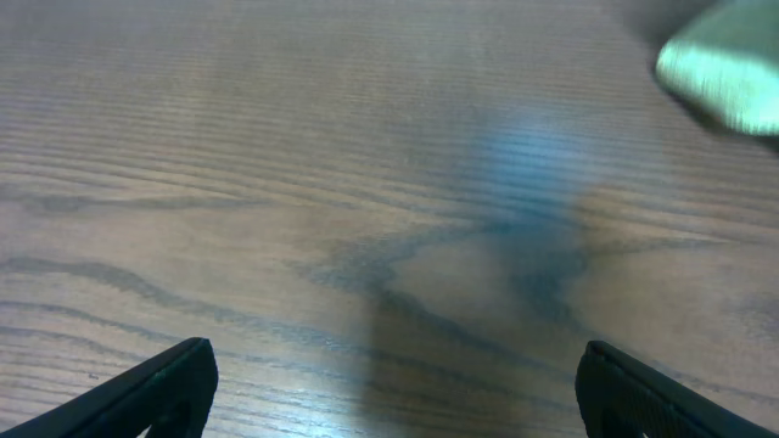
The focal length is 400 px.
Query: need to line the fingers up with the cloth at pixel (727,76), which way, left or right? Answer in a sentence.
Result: Aligning the TCP with the cloth at pixel (727,76) requires a shift to the right.
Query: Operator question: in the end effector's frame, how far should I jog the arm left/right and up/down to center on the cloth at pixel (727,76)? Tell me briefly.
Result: Go 18.5 centimetres to the right and 4.9 centimetres up.
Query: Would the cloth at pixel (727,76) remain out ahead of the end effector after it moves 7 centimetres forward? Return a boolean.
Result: True
